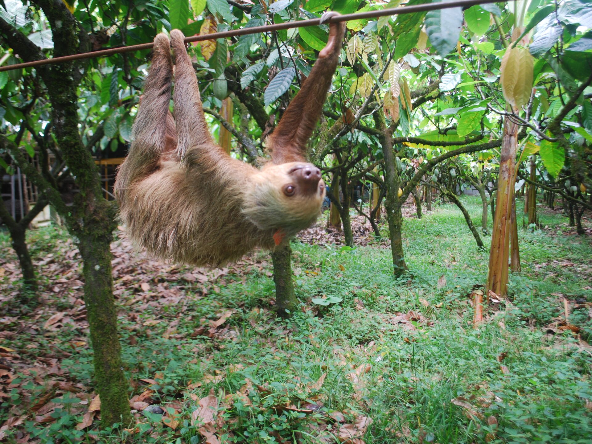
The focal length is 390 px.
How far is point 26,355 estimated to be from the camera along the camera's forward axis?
4.17 meters

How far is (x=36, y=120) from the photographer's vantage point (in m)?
5.77

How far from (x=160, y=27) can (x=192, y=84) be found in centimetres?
130

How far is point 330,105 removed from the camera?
5344 mm

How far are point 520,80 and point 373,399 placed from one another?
255cm

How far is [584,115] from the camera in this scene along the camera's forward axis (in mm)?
2840

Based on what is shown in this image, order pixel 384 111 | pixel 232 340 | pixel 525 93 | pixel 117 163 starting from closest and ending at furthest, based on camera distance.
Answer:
pixel 525 93, pixel 384 111, pixel 232 340, pixel 117 163

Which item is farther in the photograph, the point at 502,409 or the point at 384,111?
the point at 384,111

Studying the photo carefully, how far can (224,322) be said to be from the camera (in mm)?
5090

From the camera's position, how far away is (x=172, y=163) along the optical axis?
3.18 meters

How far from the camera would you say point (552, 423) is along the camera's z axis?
2627 mm

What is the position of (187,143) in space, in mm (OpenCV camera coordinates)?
(-787, -572, 2846)

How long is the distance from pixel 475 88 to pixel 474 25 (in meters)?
3.11

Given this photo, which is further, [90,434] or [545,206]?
[545,206]

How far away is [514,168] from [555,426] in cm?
342

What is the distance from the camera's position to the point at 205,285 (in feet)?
21.6

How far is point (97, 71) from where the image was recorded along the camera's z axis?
5547mm

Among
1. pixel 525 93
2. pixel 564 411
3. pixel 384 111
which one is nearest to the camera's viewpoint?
pixel 525 93

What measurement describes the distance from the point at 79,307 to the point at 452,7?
19.5 feet

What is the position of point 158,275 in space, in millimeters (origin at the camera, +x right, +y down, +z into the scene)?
(-2392, 933, 6797)

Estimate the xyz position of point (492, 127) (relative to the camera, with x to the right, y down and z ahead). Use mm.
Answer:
(3346, -1611, 6664)

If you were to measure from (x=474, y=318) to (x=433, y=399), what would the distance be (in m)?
1.96

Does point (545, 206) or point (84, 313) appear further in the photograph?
point (545, 206)
